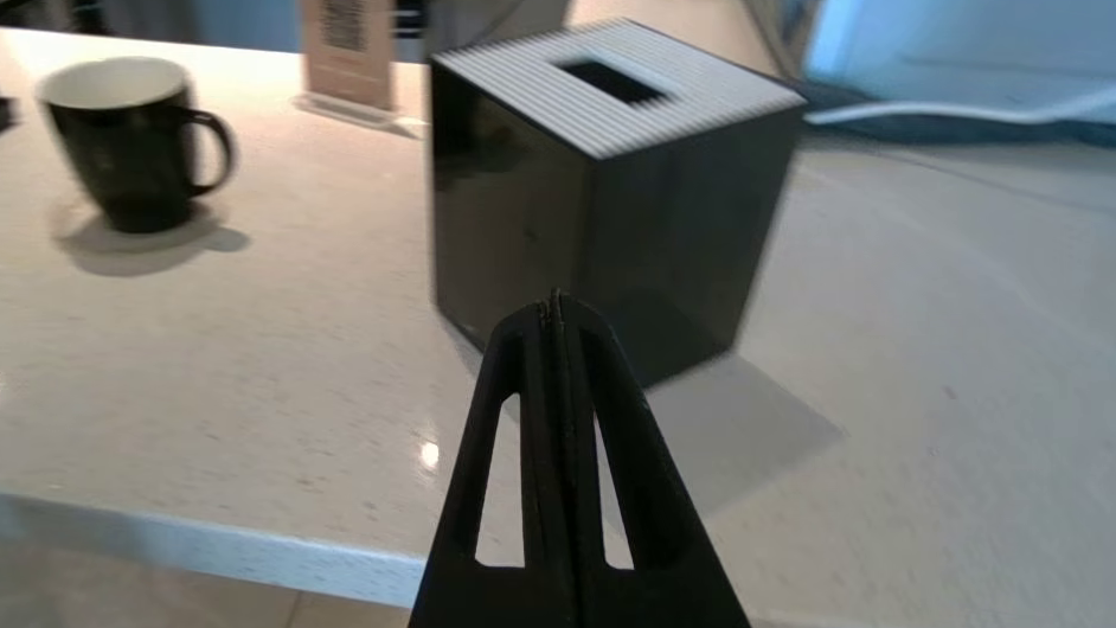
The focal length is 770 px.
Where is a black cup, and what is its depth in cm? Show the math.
Location: (129, 149)
Endpoints: (93, 60), (194, 216)
Apparent span = √((194 - 93)² + (216 - 60)²) = 186 px
Physical span ≈ 11.9 cm
Depth = focal length × physical span / apparent span = 770 × 11.9 / 186 = 49.3 cm
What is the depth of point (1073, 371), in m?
0.428
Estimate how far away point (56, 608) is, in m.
1.226
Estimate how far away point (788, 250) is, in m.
0.512
